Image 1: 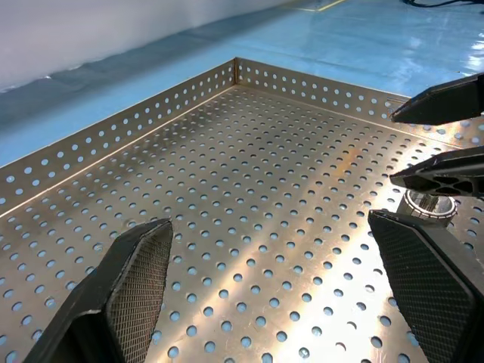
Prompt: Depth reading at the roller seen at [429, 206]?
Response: 22 cm.

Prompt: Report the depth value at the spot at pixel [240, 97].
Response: Roughly 43 cm from the viewpoint.

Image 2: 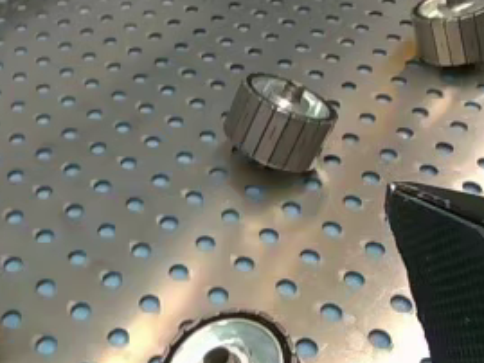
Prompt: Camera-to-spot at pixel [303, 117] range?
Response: It's about 25 cm away.

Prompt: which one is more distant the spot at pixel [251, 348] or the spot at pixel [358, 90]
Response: The spot at pixel [358, 90] sits farther back.

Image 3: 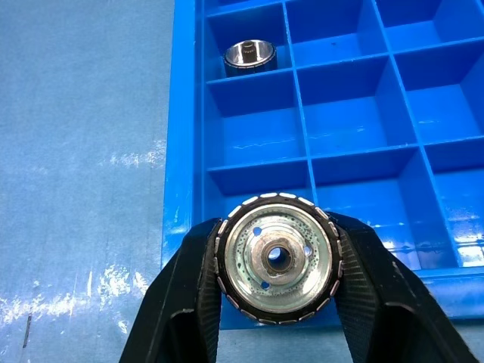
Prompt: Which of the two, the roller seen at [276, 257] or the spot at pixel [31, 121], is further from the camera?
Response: That would be the spot at pixel [31, 121].

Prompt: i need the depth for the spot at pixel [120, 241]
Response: Somewhere near 20 cm.

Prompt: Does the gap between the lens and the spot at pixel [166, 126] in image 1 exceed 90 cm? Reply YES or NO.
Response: NO

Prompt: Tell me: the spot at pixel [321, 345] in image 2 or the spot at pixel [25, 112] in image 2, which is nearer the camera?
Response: The spot at pixel [321, 345] in image 2 is nearer.

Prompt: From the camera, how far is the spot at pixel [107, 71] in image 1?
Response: The depth is 53 cm.

